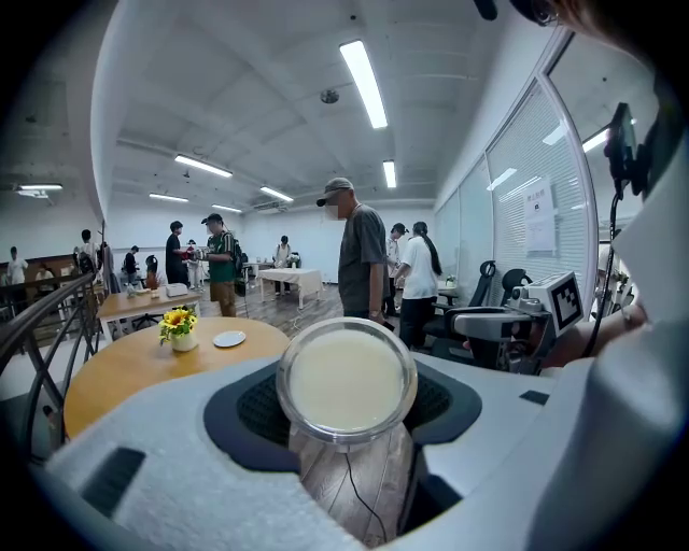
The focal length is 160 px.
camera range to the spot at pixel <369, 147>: 324.1 cm
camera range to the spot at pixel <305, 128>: 256.4 cm
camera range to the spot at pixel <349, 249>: 96.8 cm
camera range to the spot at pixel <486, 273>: 131.6 cm
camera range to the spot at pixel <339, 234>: 543.8 cm
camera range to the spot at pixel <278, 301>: 370.1 cm
